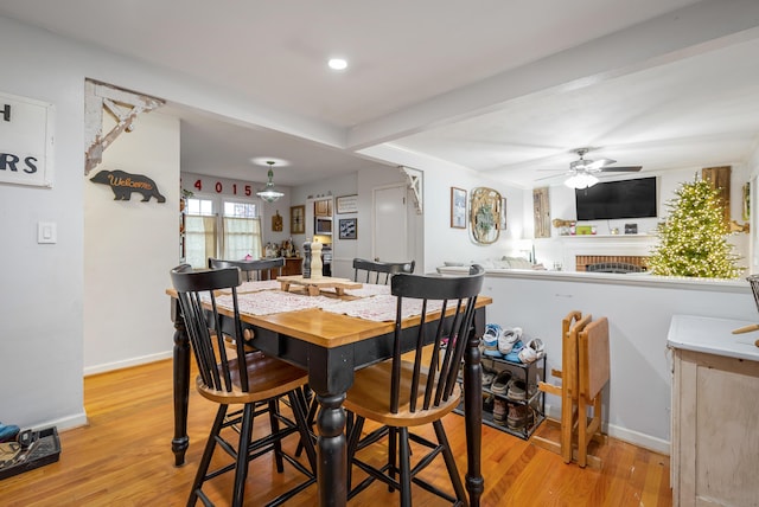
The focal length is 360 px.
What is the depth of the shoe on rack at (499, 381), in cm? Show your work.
Edge pixels: (504, 371), (497, 394)
True size ≈ 16.1 cm
Apparent size = √((504 - 497)² + (394 - 371)²) = 24 px
Distance from the camera = focal length × true size / apparent size = 360 × 16.1 / 24 = 241.5 cm
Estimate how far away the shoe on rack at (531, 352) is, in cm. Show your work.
Edge pixels: (519, 359), (543, 343)
True size ≈ 18.4 cm
Apparent size = √((543 - 519)² + (359 - 343)²) = 29 px
Distance from the camera = focal length × true size / apparent size = 360 × 18.4 / 29 = 228.4 cm
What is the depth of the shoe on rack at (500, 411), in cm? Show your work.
Edge pixels: (501, 399), (499, 424)
True size ≈ 16.1 cm
Apparent size = √((501 - 499)² + (424 - 399)²) = 25 px
Distance from the camera = focal length × true size / apparent size = 360 × 16.1 / 25 = 231.8 cm
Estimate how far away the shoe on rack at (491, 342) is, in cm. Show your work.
Edge pixels: (492, 323), (491, 356)
True size ≈ 21.9 cm
Apparent size = √((492 - 491)² + (356 - 323)²) = 33 px
Distance from the camera = focal length × true size / apparent size = 360 × 21.9 / 33 = 238.9 cm
